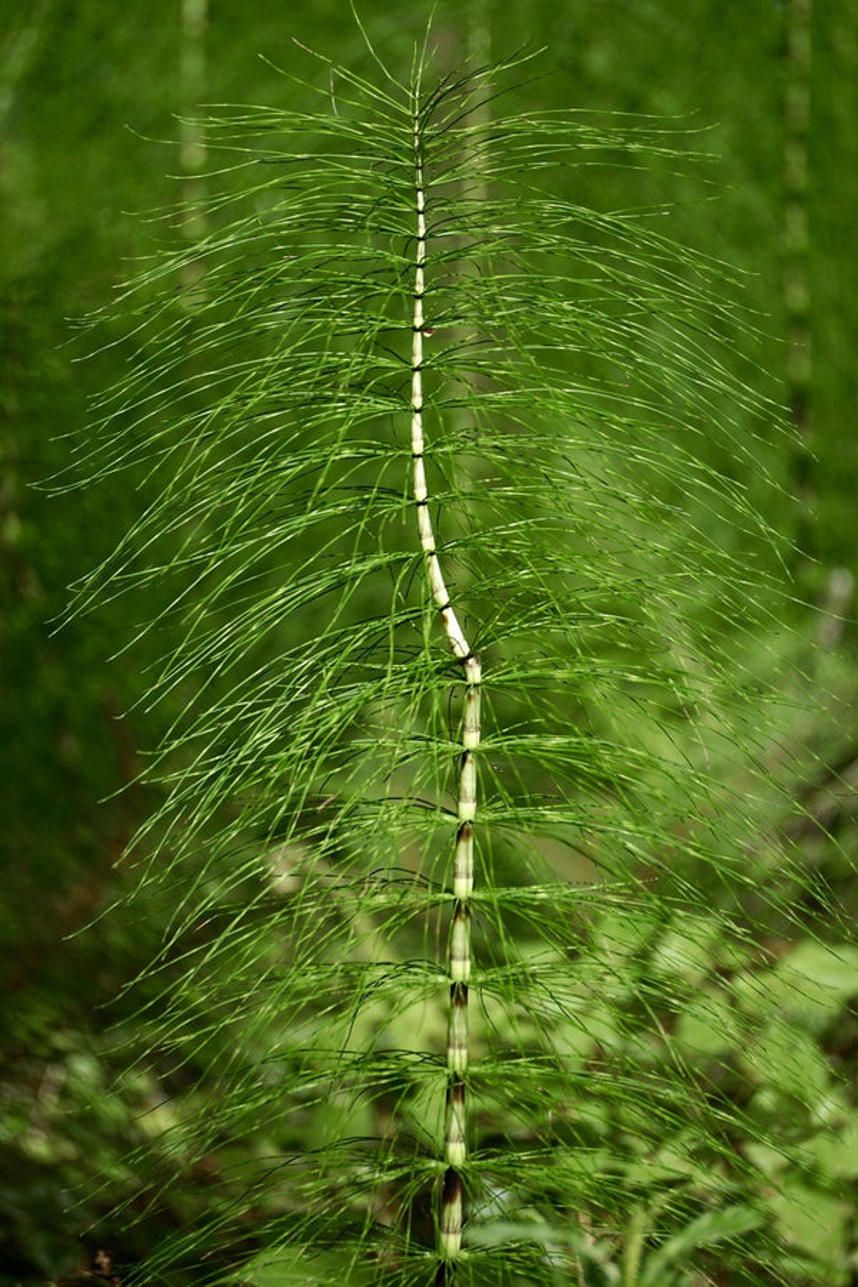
The camera sees the pale green stem segment at (471, 781) at a depth of 43.9 inches.
The distance from the camera to the point at (481, 755) is 45.2 inches.
From the viewpoint of this photo, the point at (371, 754) is 44.2 inches away.
From the pale green stem segment at (471, 781) to the point at (371, 754) it is 2.3 inches.
